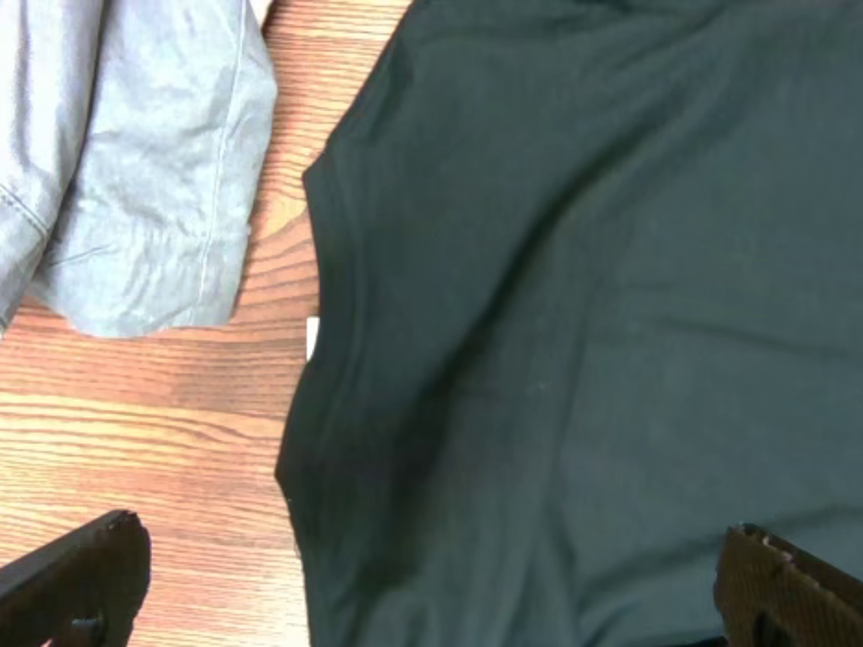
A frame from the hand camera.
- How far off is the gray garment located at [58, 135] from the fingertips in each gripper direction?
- 14.4 cm to the left; 4.0 cm up; 16.6 cm forward
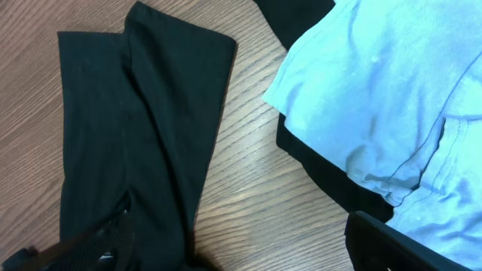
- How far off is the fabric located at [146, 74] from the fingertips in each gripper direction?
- 11.0 cm to the left; 1.6 cm up; 21.7 cm forward
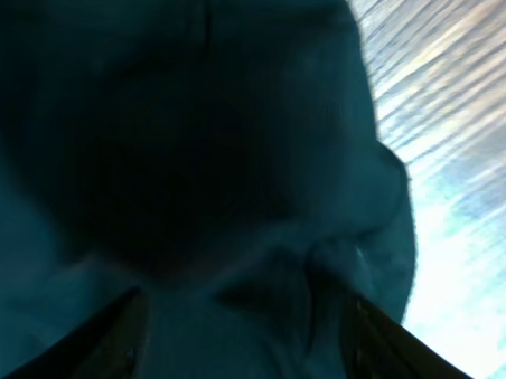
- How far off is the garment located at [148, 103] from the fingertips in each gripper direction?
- 4.5 cm to the left; 3.0 cm up; 9.3 cm forward
